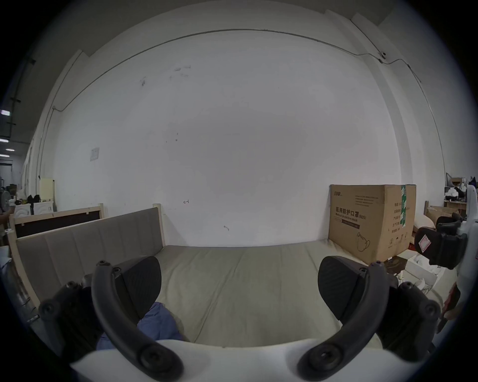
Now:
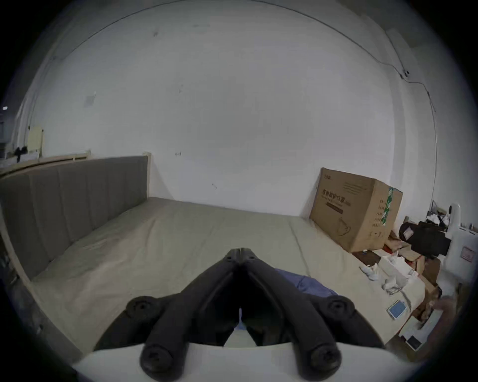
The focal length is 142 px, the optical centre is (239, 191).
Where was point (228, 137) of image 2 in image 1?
[231, 178]
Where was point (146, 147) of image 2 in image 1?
[154, 198]
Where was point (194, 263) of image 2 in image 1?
[213, 310]
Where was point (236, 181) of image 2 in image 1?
[247, 219]
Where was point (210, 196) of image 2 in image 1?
[224, 237]
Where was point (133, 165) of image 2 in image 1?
[144, 218]
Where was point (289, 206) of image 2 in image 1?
[305, 232]
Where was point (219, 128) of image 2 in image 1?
[221, 170]
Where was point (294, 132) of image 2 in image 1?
[294, 157]
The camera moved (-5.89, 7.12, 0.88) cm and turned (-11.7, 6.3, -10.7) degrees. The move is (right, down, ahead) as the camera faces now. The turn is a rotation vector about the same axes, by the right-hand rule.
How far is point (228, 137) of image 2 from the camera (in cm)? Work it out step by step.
In image 1: (231, 178)
Lens distortion: small
Corrected for the turn = (231, 178) rotated by (11.7, -6.3, 10.7) degrees = (220, 145)
Parallax in x = 220 − 228 = -8 px, too small to triangulate
Depth ≈ 105.6 cm
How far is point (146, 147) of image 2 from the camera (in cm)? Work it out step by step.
In image 1: (154, 198)
Lens distortion: too large to triangulate
Depth ≈ 101.3 cm
